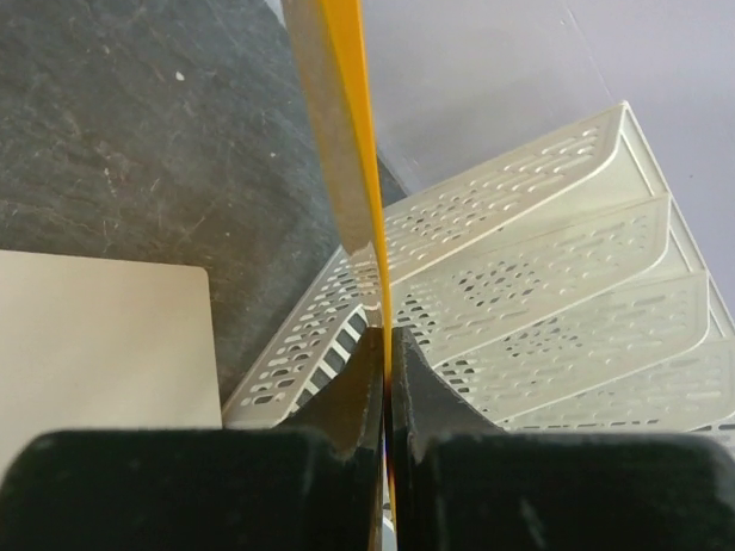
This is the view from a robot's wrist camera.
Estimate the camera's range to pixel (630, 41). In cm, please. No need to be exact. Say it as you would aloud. forty-three centimetres
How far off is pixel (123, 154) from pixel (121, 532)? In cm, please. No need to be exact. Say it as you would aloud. forty centimetres
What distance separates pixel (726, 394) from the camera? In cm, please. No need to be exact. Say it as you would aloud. forty centimetres
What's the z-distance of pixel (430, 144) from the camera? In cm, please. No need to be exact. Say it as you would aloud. fifty-eight centimetres
